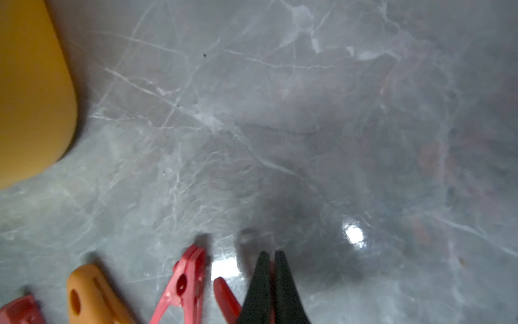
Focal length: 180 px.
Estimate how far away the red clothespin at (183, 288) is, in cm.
10.4
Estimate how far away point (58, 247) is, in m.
0.115
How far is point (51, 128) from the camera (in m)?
0.096
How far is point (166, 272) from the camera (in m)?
0.111
